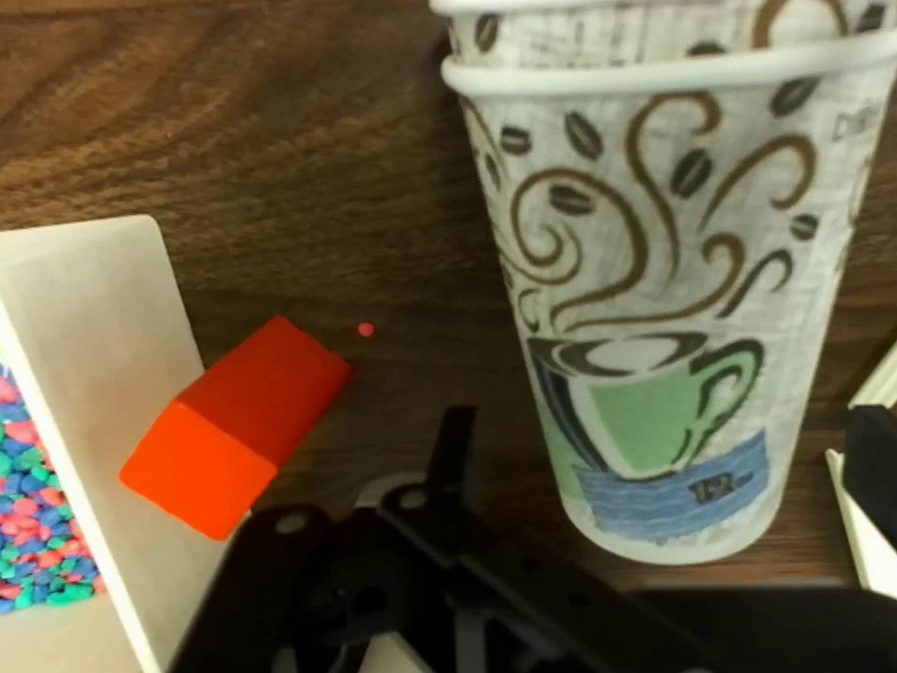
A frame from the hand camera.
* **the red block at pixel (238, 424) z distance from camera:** 161 millimeters
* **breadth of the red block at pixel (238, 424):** 29 millimeters
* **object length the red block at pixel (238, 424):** 62 millimeters
